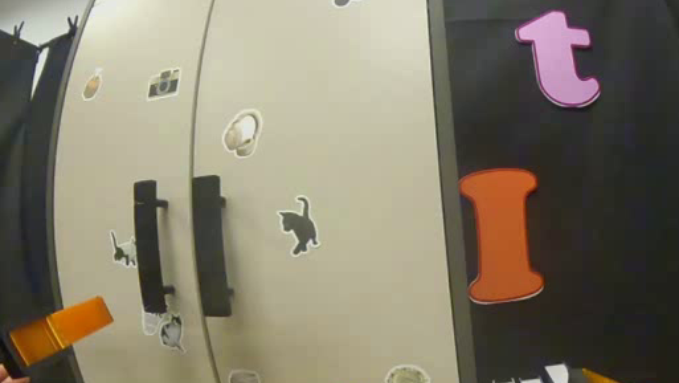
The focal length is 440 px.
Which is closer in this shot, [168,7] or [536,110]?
[168,7]

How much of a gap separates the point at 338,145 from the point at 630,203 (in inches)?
27.74

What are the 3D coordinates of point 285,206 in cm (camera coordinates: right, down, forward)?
(-5.1, 1.5, 39.2)

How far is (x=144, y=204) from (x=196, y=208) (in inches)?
3.19

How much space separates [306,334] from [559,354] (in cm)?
66.2

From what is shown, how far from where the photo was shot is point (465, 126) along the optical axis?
0.82 meters

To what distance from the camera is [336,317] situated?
0.37 meters

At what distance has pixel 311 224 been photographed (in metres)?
0.39

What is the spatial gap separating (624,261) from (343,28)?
763mm

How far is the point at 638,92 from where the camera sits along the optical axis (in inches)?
29.91

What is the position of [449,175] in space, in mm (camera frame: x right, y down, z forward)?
(100, -17, 375)

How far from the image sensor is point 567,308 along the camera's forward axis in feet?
2.46

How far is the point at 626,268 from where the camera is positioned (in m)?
0.72

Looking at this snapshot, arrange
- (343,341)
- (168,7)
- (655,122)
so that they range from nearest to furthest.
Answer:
(343,341), (168,7), (655,122)

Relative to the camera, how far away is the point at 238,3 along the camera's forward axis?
449 mm

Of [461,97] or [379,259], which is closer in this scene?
[379,259]

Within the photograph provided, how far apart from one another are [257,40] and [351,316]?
33.3 centimetres

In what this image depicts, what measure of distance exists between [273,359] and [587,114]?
81.8cm

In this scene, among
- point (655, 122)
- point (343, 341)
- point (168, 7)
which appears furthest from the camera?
point (655, 122)

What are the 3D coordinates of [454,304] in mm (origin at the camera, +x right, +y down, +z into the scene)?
(100, 115, 354)

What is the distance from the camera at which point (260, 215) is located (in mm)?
396

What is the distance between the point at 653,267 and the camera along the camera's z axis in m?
0.71
